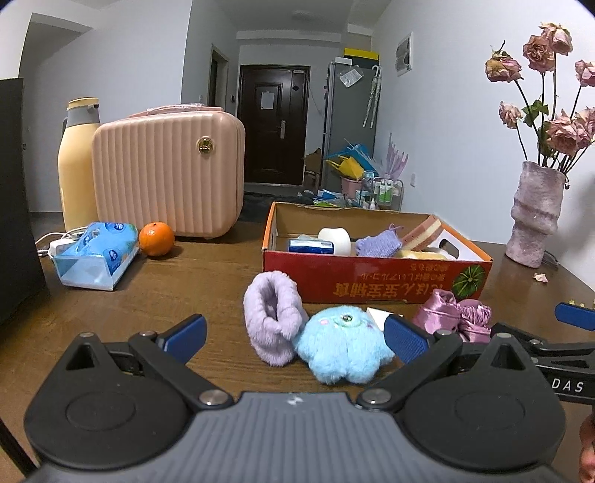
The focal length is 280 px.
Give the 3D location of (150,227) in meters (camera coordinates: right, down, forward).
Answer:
(-0.242, -0.034, 0.417)

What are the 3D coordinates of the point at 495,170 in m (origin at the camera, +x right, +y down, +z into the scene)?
(0.814, -0.318, 0.892)

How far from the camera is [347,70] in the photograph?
8.157 feet

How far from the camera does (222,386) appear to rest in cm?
21.7

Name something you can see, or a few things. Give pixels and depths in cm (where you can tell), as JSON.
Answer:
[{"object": "lilac fuzzy band", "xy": [272, 316]}, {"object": "counter", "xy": [179, 294], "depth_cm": 34.1}, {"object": "light-blue plush toy", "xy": [344, 344], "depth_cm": 23.3}]

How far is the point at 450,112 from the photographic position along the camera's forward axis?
3.993ft

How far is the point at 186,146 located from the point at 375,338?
0.406 meters

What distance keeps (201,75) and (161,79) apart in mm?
608

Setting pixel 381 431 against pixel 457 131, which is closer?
pixel 381 431

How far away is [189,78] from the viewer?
2.290 metres

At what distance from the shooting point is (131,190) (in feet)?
1.465

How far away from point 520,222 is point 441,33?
4.751 ft

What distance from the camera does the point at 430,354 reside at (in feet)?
0.262

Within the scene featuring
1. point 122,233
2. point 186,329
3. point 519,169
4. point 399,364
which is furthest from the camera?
point 519,169

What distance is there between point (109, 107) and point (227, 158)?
9.497 feet

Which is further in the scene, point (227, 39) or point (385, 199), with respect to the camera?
point (227, 39)

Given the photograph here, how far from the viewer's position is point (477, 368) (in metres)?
0.066

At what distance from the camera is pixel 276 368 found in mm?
245
